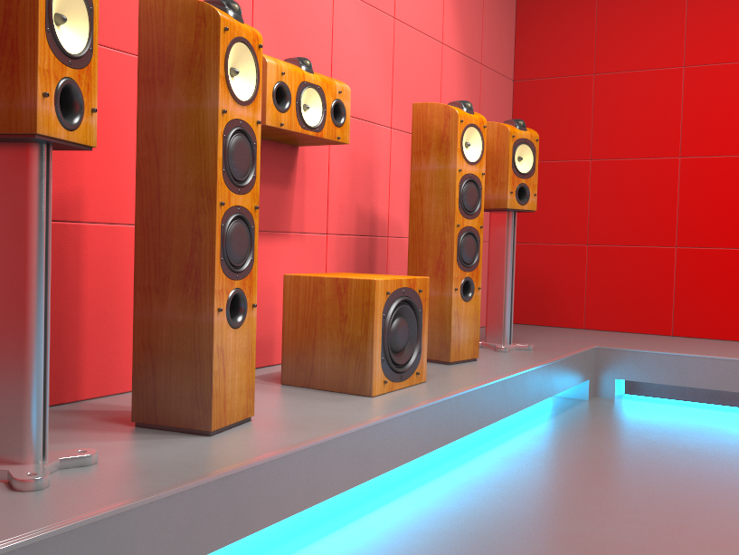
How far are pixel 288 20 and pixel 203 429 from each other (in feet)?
5.62

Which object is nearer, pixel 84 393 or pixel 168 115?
pixel 168 115

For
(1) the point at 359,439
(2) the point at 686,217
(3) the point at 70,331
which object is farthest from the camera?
(2) the point at 686,217

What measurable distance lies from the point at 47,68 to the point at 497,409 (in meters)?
1.92

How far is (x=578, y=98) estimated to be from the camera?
474 cm

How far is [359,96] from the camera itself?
344 centimetres

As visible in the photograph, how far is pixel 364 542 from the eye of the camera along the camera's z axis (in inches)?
75.7

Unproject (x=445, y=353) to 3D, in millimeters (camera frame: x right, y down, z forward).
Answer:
(300, 299, 3160)

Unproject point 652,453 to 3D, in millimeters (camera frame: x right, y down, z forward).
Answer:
(1012, 627, 2856)

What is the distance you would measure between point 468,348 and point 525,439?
17.2 inches

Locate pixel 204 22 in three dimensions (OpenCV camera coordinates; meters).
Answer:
(-0.38, -0.59, 1.87)

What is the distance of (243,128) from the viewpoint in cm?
197

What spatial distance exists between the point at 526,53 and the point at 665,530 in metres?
3.48

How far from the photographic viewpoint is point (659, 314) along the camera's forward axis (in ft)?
14.8

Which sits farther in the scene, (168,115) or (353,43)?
(353,43)

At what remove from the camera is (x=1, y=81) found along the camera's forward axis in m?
1.45

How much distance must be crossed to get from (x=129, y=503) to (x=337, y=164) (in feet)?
6.98

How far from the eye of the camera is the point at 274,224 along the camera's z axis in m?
2.97

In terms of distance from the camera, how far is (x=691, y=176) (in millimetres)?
4418

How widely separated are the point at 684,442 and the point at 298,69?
6.49 feet

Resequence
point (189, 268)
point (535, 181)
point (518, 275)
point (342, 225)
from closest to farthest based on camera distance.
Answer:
point (189, 268)
point (342, 225)
point (535, 181)
point (518, 275)

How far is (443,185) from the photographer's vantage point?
10.4ft

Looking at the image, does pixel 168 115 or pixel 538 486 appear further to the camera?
pixel 538 486
